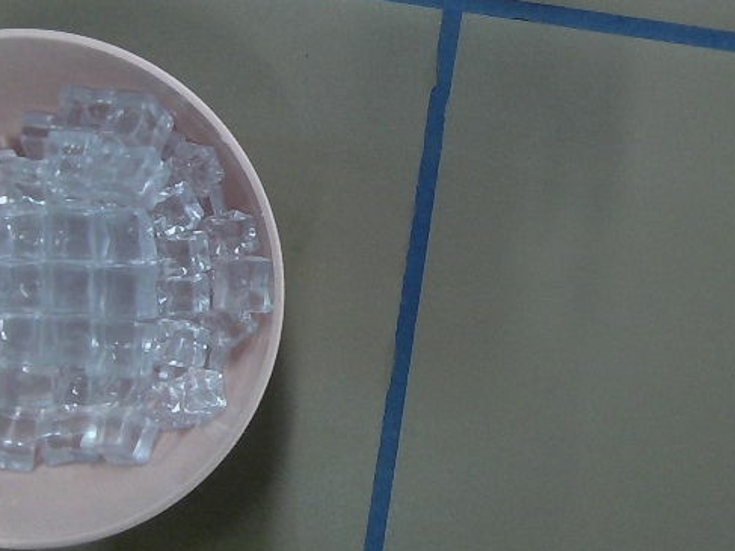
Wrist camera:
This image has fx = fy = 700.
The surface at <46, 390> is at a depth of 31.6cm.
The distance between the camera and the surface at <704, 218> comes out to 36.0cm.
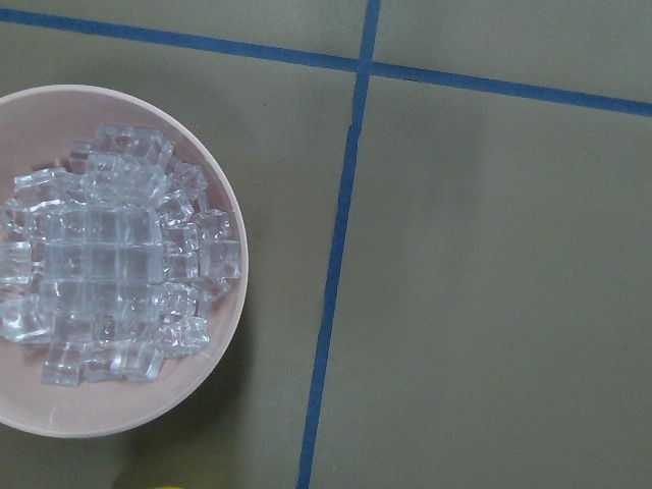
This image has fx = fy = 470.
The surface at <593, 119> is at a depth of 36.4cm.
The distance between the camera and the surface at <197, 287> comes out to 31.6cm.
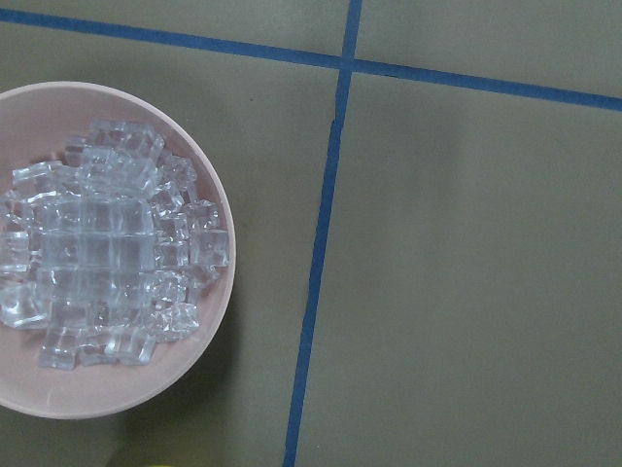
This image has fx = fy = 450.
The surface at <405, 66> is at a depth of 36.1cm.
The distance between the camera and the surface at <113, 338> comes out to 31.0cm.
